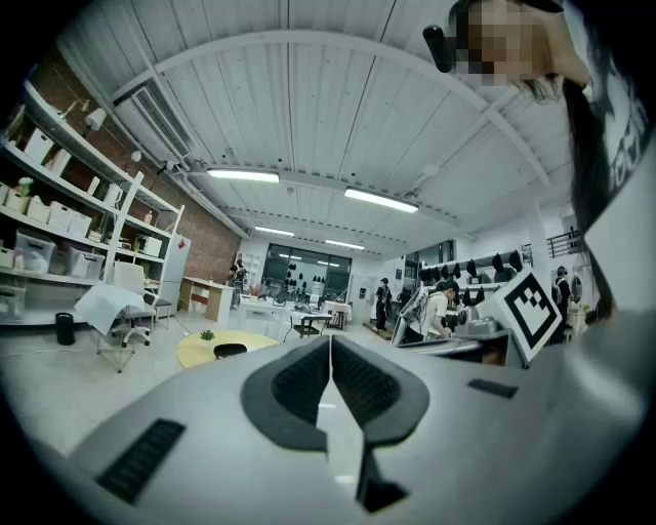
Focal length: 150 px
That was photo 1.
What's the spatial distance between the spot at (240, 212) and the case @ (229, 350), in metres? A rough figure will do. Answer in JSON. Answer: {"result_m": 4.4}
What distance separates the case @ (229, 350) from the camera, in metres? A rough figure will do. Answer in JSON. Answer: {"result_m": 0.6}
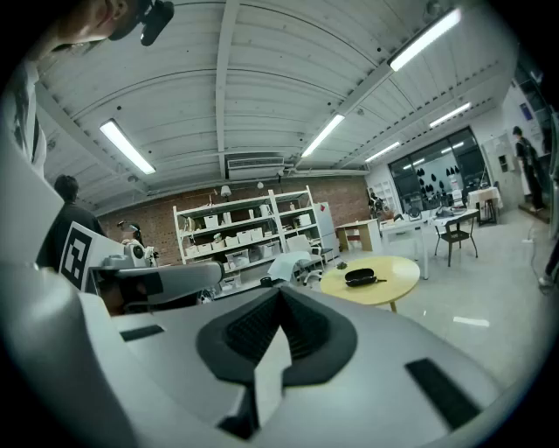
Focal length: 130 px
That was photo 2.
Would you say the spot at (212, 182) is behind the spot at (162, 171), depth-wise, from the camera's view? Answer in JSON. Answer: {"result": true}
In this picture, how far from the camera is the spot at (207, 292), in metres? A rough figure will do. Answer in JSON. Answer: {"result_m": 2.0}
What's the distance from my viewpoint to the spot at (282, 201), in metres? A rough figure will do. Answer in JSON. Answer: {"result_m": 3.5}
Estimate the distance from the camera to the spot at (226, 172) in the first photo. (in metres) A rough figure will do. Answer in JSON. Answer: {"result_m": 1.9}
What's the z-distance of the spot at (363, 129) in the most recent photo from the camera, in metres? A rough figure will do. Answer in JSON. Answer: {"result_m": 2.5}
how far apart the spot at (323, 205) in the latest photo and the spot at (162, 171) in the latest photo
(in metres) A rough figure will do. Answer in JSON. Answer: {"result_m": 3.8}
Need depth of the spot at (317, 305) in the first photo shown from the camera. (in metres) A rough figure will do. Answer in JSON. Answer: {"result_m": 4.5}
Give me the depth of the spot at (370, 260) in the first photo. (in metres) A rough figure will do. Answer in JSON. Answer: {"result_m": 4.9}
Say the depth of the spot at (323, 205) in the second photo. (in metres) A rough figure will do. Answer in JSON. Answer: {"result_m": 3.3}
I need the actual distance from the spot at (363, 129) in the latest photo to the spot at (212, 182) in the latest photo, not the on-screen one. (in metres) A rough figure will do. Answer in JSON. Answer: {"result_m": 3.9}
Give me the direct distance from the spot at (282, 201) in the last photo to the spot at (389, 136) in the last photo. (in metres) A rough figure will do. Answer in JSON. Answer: {"result_m": 3.4}
